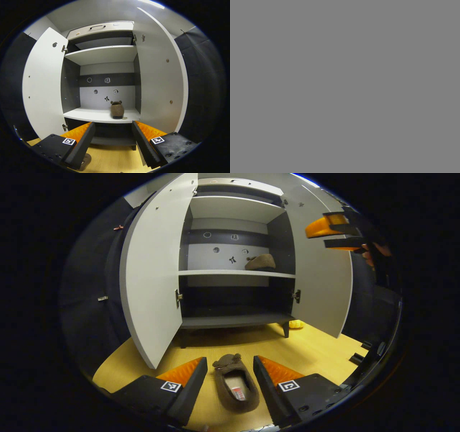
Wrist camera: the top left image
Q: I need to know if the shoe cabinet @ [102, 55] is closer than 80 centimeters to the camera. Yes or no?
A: yes
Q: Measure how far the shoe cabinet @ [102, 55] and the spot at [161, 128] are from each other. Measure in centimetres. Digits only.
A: 56.1
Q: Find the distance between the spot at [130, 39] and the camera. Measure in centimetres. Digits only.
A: 50.1
